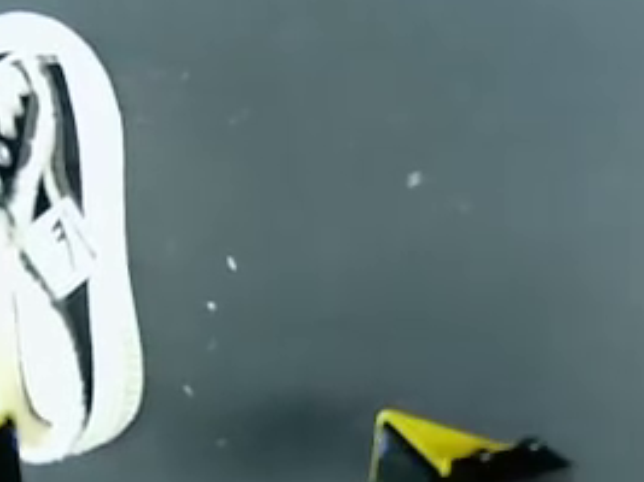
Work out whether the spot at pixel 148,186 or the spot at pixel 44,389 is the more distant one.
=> the spot at pixel 148,186
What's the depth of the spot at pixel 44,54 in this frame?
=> 9.2 in
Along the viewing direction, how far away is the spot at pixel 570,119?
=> 9.3 in
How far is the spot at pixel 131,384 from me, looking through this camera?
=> 8.9 in
